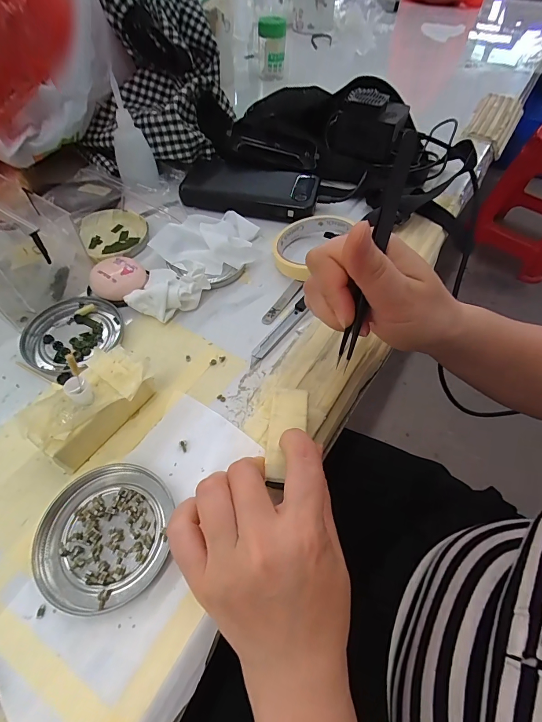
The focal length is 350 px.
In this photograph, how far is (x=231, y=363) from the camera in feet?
0.960

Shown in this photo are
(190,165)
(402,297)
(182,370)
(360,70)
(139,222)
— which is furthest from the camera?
(360,70)

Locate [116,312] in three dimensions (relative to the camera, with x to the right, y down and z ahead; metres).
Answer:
(-0.139, -0.044, 0.316)

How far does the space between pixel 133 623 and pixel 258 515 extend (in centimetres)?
9.8

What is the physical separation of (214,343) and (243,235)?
0.154 meters

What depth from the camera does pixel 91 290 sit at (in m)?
0.319

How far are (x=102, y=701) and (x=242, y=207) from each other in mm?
413

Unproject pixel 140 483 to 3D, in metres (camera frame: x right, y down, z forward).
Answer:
(-0.087, 0.081, 0.233)

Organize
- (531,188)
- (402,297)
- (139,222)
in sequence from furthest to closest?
(531,188) → (139,222) → (402,297)

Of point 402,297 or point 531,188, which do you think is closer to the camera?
point 402,297

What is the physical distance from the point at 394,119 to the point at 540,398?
37.2cm

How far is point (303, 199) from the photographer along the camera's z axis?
38.7 centimetres

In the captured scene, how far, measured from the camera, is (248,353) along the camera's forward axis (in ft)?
0.974

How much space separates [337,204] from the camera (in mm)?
415

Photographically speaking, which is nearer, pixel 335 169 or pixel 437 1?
pixel 335 169

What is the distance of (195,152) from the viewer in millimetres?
420

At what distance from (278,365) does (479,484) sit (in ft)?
3.334

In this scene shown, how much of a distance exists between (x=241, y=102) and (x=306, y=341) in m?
0.859

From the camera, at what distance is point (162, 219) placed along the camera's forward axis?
39.5 cm

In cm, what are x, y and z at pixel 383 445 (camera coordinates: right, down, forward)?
(15.3, 11.5, 47.5)

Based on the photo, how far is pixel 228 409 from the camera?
26.8 cm

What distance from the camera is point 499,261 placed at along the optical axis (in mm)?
1527

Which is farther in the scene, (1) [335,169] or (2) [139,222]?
(1) [335,169]
